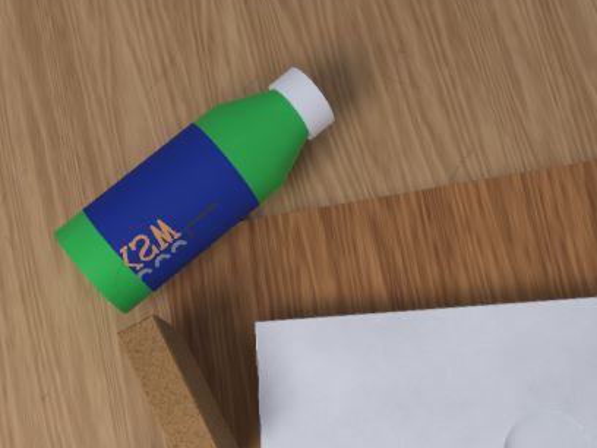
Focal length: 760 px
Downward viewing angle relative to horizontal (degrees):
73
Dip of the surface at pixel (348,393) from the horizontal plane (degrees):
0
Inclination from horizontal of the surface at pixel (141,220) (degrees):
12
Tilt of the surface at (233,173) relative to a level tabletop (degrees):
34
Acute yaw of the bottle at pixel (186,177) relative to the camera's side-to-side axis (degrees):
40
